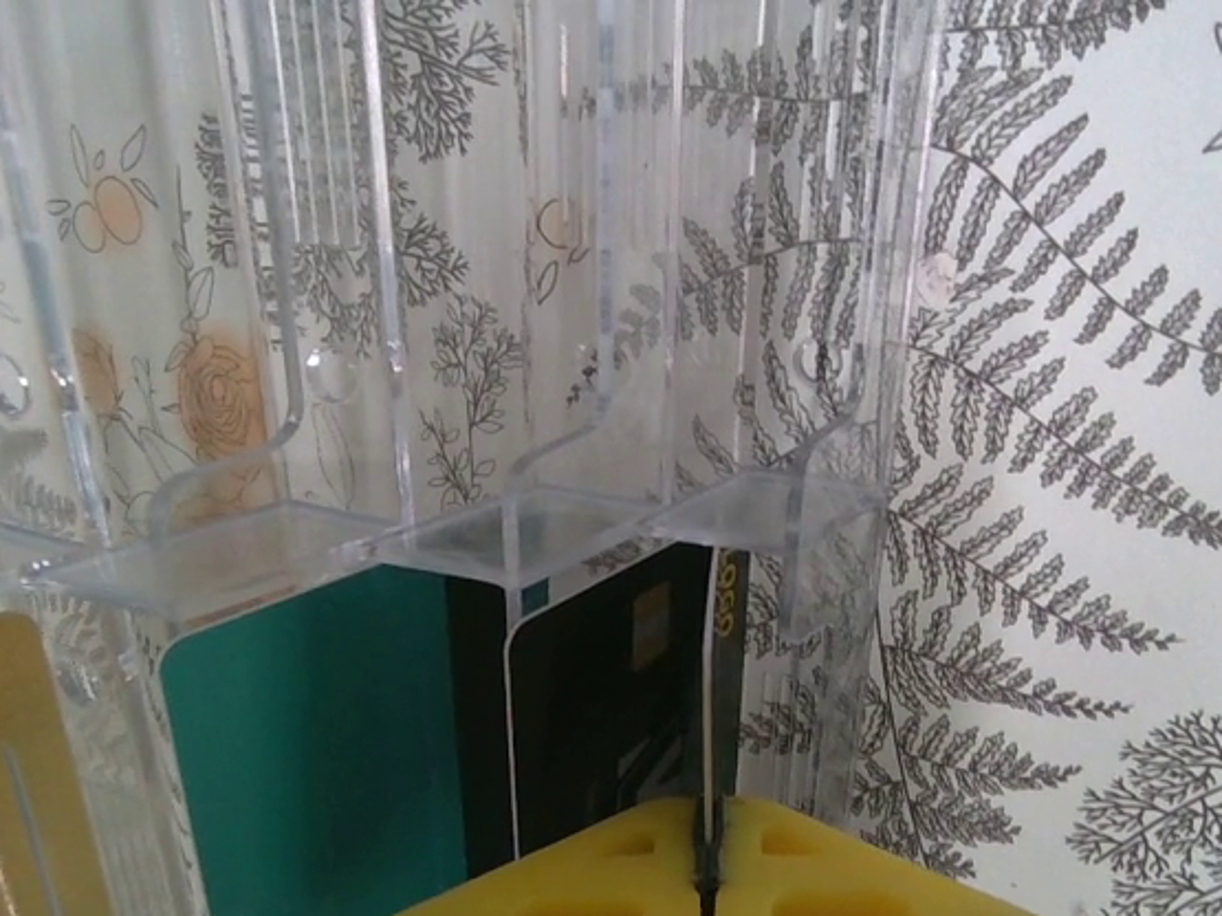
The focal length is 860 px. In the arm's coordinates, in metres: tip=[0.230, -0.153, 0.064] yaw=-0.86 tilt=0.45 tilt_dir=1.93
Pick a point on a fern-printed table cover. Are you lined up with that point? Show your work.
Fern-printed table cover: at (1124, 549)
Spot straight below the gripper: (835, 650)
Offset right in the image ≈ 0.040 m
Offset up in the image ≈ 0.022 m
Image right, in the arm's axes = (cos(yaw), sin(yaw)) = (cos(-0.86), sin(-0.86)) = (0.652, -0.758)
Image up, in the arm's axes = (-sin(yaw), cos(yaw)) = (0.758, 0.652)
Move = offset right · image right + offset up · image up = 0.040 · (0.652, -0.758) + 0.022 · (0.758, 0.652) = (0.043, -0.016) m
New position = tip + move = (0.230, -0.153) + (0.043, -0.016) = (0.273, -0.169) m
Distance to move = √(0.043² + (-0.016)²) = 0.046 m
Lined up (within 0.02 m)? 0.046 ≥ 0.02, so no
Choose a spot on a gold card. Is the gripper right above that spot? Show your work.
Gold card: at (23, 835)
Spot straight below the gripper: (835, 650)
Offset right in the image ≈ -0.081 m
Offset up in the image ≈ -0.005 m
Image right, in the arm's axes = (cos(yaw), sin(yaw)) = (cos(-0.86), sin(-0.86)) = (0.652, -0.758)
Image up, in the arm's axes = (-sin(yaw), cos(yaw)) = (0.758, 0.652)
Move = offset right · image right + offset up · image up = -0.081 · (0.652, -0.758) + (-0.005) · (0.758, 0.652) = (-0.057, 0.058) m
New position = tip + move = (0.230, -0.153) + (-0.057, 0.058) = (0.173, -0.095) m
Distance to move = √((-0.057)² + 0.058²) = 0.081 m
Lined up (within 0.02 m)? 0.081 ≥ 0.02, so no
